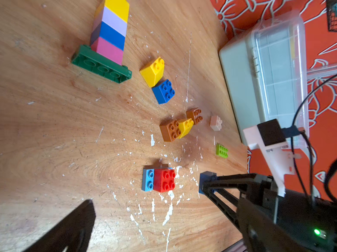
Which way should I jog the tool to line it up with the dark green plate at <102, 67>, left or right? From the hand's current position, the dark green plate at <102, 67> is to the left.
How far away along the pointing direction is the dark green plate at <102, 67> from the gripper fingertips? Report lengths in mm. The gripper's remaining advance to be level with the dark green plate at <102, 67> is 125 millimeters.
